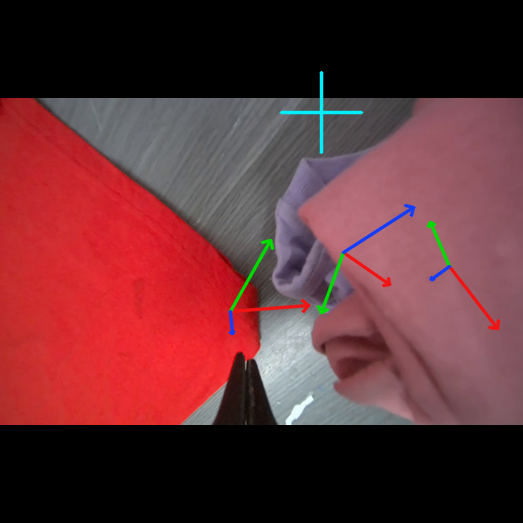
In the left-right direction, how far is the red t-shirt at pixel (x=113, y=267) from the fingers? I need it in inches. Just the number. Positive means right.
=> -4.1
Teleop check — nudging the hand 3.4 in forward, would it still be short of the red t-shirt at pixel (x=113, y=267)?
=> No
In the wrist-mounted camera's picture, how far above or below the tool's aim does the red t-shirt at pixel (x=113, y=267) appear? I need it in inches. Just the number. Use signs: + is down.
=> -0.9
